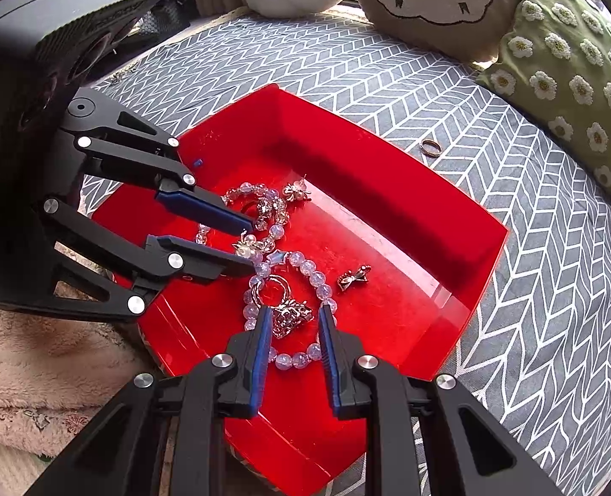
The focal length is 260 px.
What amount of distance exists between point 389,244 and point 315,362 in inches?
3.63

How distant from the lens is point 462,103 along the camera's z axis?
0.842 feet

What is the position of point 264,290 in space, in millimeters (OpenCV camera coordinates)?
(-26, 27, 162)

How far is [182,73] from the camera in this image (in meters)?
0.327

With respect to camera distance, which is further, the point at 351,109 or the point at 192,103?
the point at 192,103

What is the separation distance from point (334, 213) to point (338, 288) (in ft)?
0.184

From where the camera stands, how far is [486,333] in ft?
0.470

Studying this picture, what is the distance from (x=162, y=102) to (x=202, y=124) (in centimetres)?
22.1

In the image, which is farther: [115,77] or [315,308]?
[115,77]

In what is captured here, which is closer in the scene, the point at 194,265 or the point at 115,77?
the point at 194,265

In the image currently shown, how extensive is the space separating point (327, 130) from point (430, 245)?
0.112m

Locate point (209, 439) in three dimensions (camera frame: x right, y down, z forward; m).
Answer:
(-0.022, 0.046, 0.047)

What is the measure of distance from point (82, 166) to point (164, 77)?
0.380 m

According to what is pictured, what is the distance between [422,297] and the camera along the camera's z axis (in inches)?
6.18

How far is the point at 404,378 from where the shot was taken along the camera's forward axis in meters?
0.074

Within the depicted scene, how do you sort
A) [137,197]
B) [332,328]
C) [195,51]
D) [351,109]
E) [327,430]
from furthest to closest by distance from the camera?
[195,51], [351,109], [137,197], [327,430], [332,328]

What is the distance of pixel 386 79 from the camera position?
0.279 metres

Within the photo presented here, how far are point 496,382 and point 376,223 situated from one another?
14.9cm

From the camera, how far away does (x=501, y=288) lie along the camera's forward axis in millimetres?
156

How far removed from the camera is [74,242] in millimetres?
73

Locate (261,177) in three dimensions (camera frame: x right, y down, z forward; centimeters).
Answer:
(-3.5, -5.7, 20.5)

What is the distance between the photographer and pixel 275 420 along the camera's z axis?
128 mm

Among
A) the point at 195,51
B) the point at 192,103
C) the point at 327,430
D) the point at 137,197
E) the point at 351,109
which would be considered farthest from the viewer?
the point at 195,51
